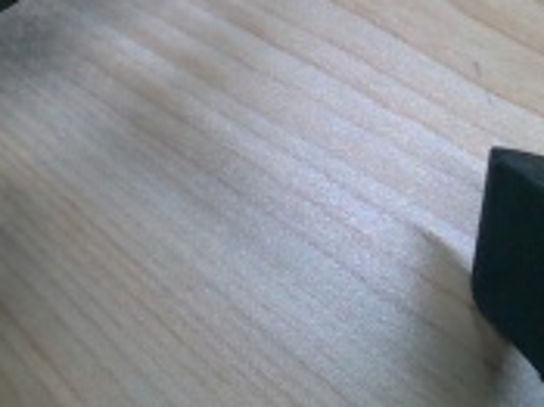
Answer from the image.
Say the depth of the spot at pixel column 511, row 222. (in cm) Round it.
Maybe 9 cm.

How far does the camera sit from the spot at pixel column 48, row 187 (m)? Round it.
It's roughly 0.11 m from the lens.

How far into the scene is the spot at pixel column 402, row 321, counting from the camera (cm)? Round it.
Roughly 11 cm.

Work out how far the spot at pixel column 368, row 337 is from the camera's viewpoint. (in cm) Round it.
It's about 11 cm away.

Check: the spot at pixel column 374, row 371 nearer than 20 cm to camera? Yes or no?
Yes.

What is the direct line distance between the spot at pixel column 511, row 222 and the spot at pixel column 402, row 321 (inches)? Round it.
About 1 in.

